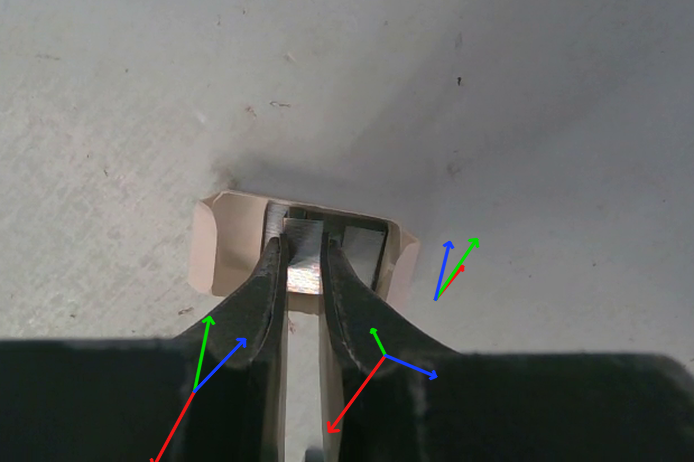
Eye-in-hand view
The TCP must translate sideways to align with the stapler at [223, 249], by 2.6 centimetres left.
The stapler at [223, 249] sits 15.2 centimetres from the camera.
